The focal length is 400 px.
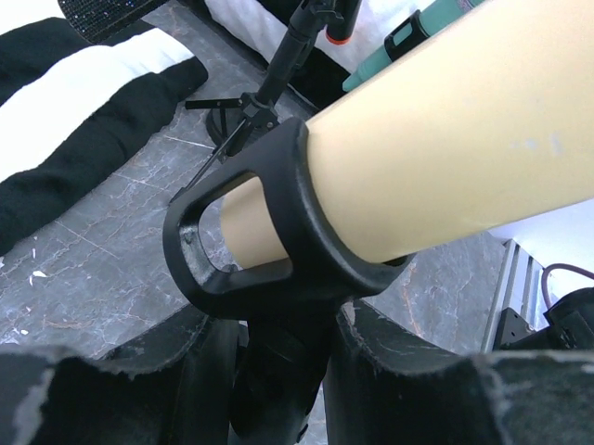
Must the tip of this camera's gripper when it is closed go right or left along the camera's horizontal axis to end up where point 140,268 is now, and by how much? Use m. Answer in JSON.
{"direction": "left", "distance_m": 0.115}

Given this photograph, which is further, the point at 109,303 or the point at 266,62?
the point at 266,62

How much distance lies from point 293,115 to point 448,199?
1.760 ft

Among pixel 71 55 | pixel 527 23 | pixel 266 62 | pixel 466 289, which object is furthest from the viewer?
pixel 266 62

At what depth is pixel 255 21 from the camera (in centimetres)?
55.8

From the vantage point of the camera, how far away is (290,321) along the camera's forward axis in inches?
3.63

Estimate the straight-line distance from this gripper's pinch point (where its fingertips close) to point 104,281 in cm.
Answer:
19.4

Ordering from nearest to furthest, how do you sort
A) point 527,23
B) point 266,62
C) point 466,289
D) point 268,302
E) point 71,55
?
point 527,23
point 268,302
point 71,55
point 466,289
point 266,62

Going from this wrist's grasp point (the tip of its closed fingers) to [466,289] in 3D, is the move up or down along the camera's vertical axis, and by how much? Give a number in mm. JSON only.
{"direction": "down", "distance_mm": 70}

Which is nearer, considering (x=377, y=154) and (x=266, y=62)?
(x=377, y=154)

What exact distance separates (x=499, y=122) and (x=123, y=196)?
13.10 inches

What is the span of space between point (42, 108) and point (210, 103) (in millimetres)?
165

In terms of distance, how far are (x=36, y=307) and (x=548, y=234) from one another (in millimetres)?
736

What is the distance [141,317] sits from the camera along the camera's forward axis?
0.285 m

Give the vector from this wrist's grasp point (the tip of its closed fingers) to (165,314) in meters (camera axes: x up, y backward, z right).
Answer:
(-0.050, -0.147, -0.091)

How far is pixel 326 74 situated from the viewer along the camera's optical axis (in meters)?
0.555

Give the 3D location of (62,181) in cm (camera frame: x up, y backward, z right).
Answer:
(3.0, -28.6, -17.1)

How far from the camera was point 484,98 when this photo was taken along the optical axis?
0.067 m

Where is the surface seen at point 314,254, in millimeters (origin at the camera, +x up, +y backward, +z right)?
(-6, -80, 3)

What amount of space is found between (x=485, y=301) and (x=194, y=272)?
1.746 ft

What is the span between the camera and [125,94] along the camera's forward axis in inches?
14.52

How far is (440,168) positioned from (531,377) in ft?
0.148

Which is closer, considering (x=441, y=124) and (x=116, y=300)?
(x=441, y=124)

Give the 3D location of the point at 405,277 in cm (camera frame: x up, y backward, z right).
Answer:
(-6.6, -48.1, 12.8)

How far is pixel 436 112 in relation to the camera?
2.79 inches

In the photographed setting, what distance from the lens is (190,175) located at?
40.1cm

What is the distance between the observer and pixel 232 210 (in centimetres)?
9.6
